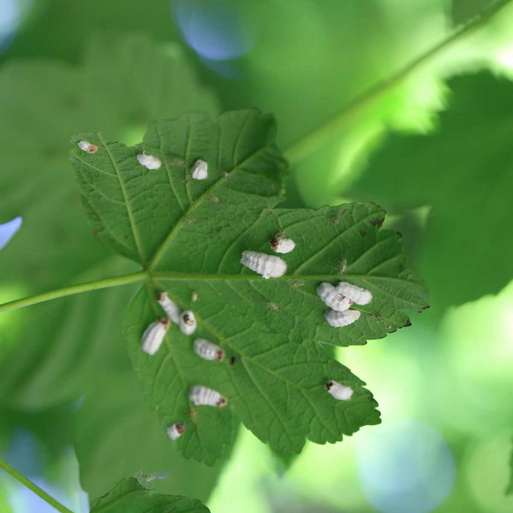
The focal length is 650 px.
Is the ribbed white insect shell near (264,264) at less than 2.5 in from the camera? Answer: No
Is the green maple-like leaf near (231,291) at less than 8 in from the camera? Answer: Yes
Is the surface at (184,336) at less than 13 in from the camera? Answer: Yes
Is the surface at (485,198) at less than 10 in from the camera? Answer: Yes
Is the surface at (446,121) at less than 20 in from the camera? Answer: Yes
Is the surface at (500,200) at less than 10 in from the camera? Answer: Yes
